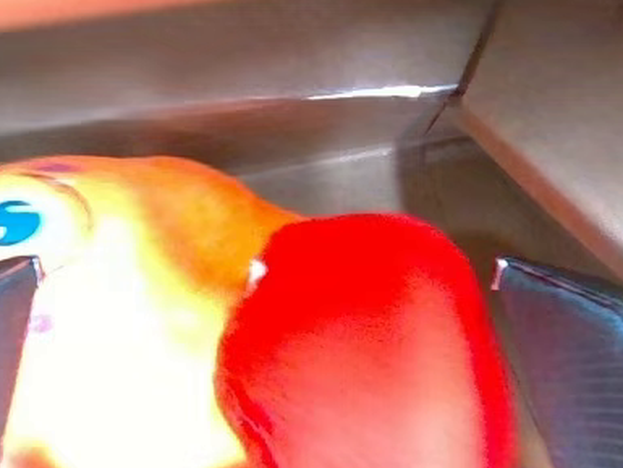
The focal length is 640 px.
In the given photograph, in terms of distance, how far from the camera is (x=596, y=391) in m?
0.086

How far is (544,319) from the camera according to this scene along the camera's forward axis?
0.101 m

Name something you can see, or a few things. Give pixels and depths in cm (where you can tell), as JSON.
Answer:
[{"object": "orange plush toy", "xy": [99, 313]}, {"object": "red plush toy", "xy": [366, 376], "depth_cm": 11.5}]

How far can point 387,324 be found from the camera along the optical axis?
4.70 inches

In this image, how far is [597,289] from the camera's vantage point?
0.092 metres

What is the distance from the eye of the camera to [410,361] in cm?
11.5
